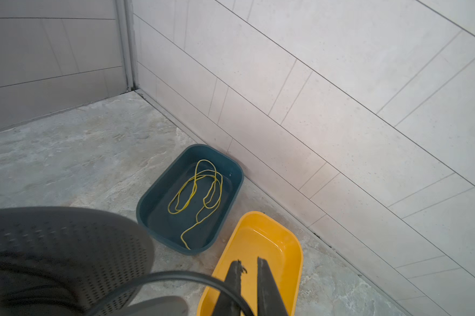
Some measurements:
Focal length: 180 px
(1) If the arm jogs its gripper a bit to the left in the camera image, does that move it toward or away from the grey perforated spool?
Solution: toward
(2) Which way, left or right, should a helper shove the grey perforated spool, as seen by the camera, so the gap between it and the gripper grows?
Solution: left
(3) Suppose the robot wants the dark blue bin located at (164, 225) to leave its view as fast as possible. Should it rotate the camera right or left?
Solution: right
